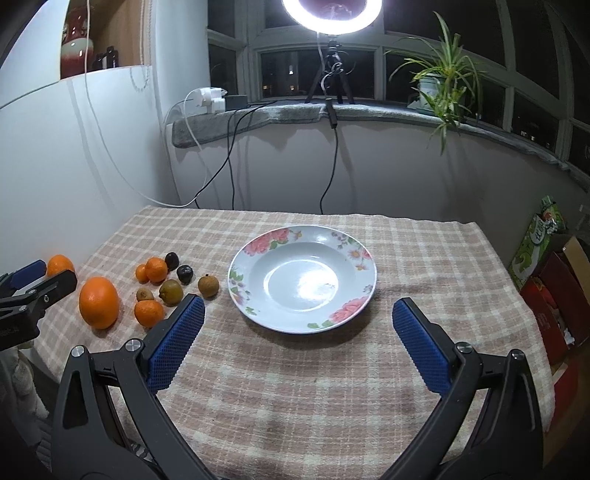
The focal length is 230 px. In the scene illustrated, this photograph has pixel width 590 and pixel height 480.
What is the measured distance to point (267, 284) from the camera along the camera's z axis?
0.928 ft

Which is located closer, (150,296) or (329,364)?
(329,364)

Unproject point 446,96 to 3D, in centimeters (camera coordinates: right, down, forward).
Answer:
(29.2, -26.7, 31.1)

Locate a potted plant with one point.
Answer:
(442, 81)

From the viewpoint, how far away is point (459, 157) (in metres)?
0.436

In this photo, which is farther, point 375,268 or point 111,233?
point 111,233

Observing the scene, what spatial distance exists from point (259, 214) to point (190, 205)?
0.362 meters

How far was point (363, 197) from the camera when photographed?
55.9 centimetres

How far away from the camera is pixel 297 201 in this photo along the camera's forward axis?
23.68 inches

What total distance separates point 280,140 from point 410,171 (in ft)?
1.067

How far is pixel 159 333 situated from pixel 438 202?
631 millimetres

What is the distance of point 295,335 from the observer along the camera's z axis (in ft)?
0.734

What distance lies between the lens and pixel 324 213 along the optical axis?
60.7 cm

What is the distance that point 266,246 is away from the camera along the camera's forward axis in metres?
0.320

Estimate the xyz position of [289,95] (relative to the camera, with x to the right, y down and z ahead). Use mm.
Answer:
(-45, -796, 1136)

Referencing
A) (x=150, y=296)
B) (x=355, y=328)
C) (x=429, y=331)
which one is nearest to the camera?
(x=429, y=331)

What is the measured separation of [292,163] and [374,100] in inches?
33.10

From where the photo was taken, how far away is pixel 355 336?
218 millimetres

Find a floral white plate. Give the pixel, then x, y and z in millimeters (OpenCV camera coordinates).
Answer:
(302, 278), at (8, 58, 289)
